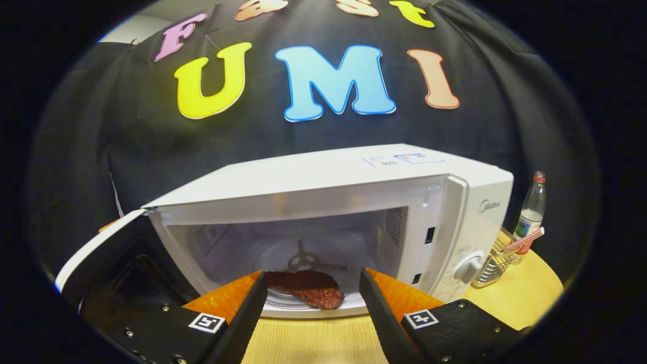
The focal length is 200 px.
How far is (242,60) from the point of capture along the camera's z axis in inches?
19.02

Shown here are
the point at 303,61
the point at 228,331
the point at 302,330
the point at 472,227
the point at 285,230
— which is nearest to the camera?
the point at 228,331

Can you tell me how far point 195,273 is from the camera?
0.614 ft

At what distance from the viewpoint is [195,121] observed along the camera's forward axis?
51.4 centimetres

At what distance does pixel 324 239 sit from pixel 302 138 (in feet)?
1.121

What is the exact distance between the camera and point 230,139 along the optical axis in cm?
54.4

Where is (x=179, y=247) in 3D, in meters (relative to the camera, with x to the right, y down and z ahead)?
(-0.171, 0.085, 0.171)

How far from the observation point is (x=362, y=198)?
13.7 centimetres

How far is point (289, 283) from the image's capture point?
0.258m

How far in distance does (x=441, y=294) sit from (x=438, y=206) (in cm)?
13.1

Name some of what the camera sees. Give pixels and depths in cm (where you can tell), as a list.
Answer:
- wire rack (495,267)
- round wooden table (313,350)
- white microwave (343,183): 13.5 cm
- glass turntable (283,296)
- clear plastic bottle (531,210)

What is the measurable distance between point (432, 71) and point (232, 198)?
0.764 meters

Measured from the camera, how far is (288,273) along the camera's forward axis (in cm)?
28.6

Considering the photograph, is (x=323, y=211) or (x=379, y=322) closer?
(x=379, y=322)

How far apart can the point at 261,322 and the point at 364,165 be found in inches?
11.80

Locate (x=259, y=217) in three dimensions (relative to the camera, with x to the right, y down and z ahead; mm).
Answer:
(-49, 30, 142)

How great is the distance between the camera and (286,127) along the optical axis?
0.554m

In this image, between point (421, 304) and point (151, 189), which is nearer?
point (421, 304)
